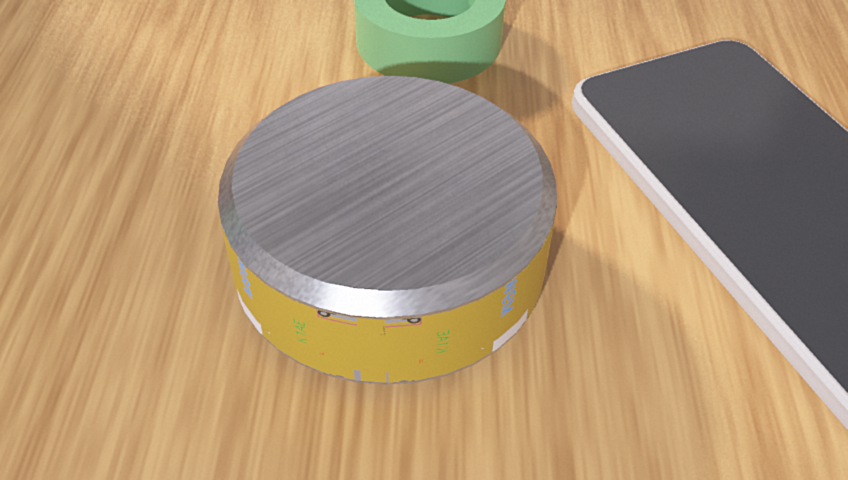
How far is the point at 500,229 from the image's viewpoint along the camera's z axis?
20.8cm

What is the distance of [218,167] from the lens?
272 mm

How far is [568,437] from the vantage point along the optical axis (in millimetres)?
211

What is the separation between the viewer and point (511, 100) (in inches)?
11.63

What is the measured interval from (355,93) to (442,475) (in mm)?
104

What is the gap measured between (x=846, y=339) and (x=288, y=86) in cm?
18.6

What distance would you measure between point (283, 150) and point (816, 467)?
0.149 m

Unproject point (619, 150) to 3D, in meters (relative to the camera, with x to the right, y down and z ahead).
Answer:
(0.060, -0.027, 0.270)

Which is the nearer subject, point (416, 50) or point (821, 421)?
point (821, 421)

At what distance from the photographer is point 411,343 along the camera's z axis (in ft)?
0.667

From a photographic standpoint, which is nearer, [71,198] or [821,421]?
[821,421]

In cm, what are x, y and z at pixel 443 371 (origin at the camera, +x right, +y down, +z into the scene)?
(0.5, 3.2, 21.5)

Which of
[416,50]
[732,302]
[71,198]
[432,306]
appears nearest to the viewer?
[432,306]

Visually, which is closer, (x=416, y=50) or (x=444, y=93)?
(x=444, y=93)

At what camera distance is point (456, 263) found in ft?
0.658

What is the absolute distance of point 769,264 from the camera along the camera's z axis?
23.7cm

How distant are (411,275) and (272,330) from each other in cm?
4.1

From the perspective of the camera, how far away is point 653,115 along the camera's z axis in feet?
0.913

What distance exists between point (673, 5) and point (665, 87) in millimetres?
63

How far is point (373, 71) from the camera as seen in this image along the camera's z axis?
30.5cm

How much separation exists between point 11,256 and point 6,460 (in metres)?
0.065

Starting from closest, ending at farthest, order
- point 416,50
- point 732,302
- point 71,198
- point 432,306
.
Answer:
point 432,306 → point 732,302 → point 71,198 → point 416,50

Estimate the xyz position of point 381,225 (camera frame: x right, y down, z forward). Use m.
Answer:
(-0.010, -0.003, 0.208)
